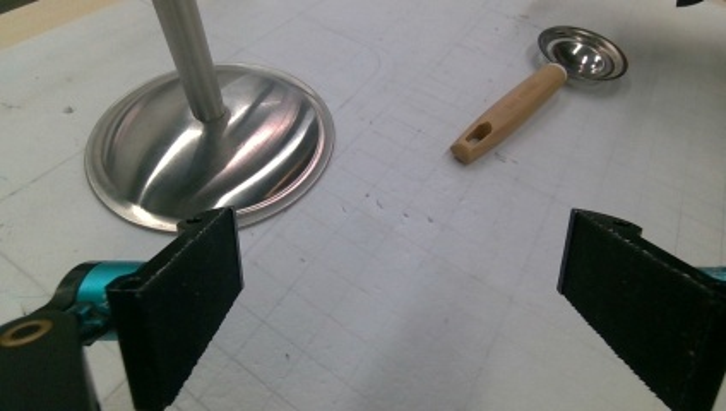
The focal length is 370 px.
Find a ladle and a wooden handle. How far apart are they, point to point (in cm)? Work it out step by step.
Ladle: pixel (586, 57), depth ≈ 31.0 cm
Wooden handle: pixel (511, 112), depth ≈ 24.8 cm
Gap in the image plane ≈ 10.8 cm
Depth gap = 31.0 - 24.8 = 6.2 cm
Straight-line distance = sqrt(gap in the image plane^2 + depth gap^2) = sqrt(10.8^2 + 6.2^2) = 12.5 cm
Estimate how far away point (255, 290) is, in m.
0.181
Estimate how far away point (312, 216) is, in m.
0.208
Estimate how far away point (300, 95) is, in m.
0.261
